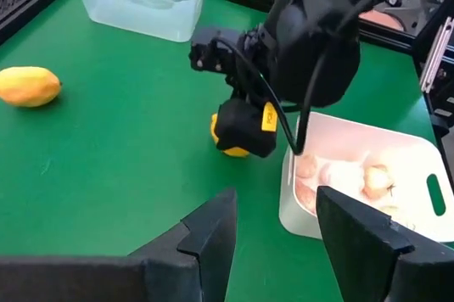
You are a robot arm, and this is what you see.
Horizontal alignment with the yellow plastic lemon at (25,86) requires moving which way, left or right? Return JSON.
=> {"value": "left"}
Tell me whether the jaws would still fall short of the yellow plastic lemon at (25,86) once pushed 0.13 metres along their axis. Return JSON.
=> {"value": true}
